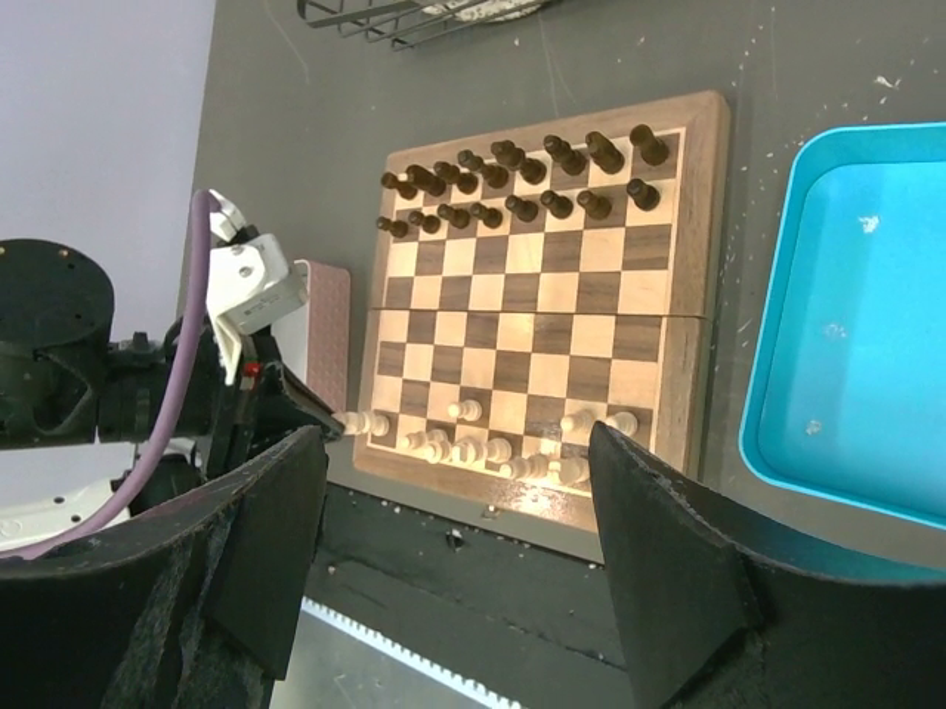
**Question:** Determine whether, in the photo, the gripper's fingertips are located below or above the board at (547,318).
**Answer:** The gripper's fingertips appear below the board at (547,318) in the photo.

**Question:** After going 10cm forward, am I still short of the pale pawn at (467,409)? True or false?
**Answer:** true

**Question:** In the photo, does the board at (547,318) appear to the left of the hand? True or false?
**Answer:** false

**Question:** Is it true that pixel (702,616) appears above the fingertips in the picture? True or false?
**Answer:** False.

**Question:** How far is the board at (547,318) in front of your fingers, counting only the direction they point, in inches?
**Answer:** Estimated 8.1in.

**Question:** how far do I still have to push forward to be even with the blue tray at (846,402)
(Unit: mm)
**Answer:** Estimated 106mm.

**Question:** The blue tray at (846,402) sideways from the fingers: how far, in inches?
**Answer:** From here, 8.4in right.

